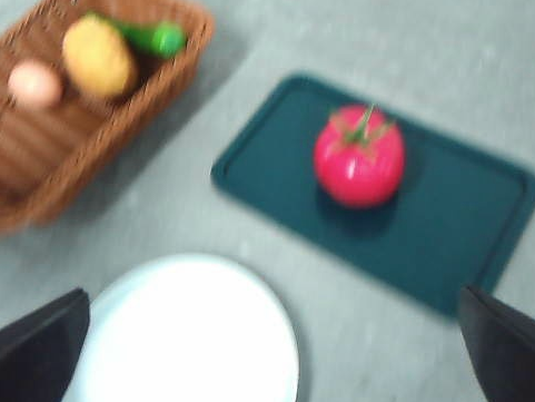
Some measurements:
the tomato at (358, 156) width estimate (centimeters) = 7
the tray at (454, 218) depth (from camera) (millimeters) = 434
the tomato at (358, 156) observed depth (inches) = 16
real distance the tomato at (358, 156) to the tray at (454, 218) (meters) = 0.11
